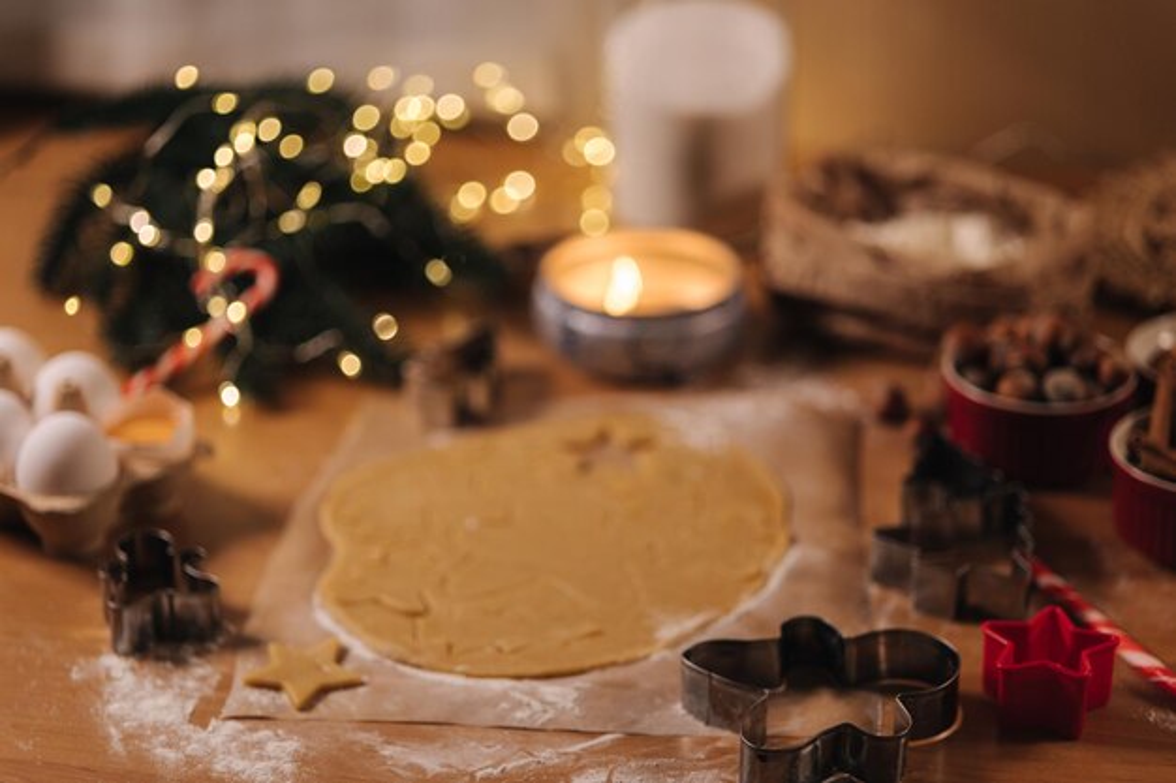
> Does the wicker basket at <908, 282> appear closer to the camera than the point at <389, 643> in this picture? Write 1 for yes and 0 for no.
0
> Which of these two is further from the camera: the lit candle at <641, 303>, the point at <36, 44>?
I think the point at <36, 44>.
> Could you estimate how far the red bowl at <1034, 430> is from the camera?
145 cm or so.
